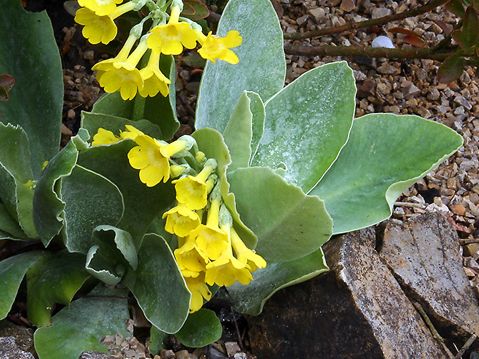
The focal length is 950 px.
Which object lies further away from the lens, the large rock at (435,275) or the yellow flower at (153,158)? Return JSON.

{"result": "large rock"}

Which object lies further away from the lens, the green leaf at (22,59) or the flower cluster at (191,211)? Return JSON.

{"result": "green leaf"}

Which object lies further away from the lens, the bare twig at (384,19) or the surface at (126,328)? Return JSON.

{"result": "bare twig at (384,19)"}

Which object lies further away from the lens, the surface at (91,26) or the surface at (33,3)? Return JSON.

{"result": "surface at (33,3)"}

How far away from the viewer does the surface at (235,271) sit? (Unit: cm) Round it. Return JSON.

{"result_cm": 44}

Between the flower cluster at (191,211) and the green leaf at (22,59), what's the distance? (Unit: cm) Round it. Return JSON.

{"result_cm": 17}

